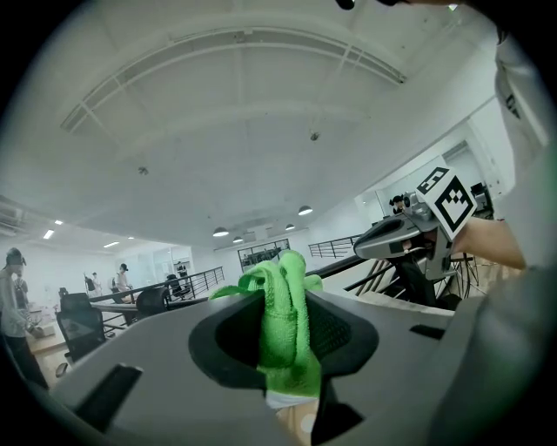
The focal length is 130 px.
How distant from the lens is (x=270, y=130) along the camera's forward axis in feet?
7.72

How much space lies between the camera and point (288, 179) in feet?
12.96

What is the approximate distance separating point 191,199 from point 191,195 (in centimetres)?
23.9

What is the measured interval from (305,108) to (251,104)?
1.00 m

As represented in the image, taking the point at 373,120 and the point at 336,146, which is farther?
the point at 336,146

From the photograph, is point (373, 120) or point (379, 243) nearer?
point (379, 243)

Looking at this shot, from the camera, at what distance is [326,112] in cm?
210.7

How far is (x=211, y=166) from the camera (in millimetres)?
2840

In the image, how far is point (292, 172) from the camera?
3.68 meters

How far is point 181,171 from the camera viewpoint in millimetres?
2607

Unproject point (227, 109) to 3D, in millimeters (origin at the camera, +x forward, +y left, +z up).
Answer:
(1759, 898, 1979)

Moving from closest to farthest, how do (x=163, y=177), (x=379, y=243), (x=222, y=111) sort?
(x=379, y=243), (x=222, y=111), (x=163, y=177)

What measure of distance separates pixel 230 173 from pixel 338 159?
3.05m

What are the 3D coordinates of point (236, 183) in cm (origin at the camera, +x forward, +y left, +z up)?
(364.6, 126.5, 117.7)

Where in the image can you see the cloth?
(285, 326)

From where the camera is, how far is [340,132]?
2.57m

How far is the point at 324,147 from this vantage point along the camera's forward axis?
9.721 ft

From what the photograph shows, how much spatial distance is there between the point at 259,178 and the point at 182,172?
206.2 centimetres
